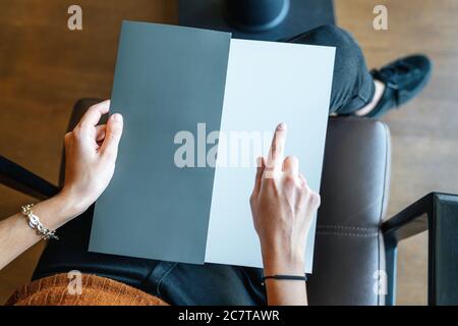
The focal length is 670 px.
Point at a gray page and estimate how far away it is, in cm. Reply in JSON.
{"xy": [149, 148], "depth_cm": 89.8}
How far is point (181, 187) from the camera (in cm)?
89.1
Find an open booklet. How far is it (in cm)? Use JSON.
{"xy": [206, 140], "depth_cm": 90.0}
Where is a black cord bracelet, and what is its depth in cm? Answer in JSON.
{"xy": [286, 278], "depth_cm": 80.6}
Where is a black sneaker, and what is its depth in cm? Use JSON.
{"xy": [401, 82], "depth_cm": 121.4}
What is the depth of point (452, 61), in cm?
127.4
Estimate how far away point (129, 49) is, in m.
0.904
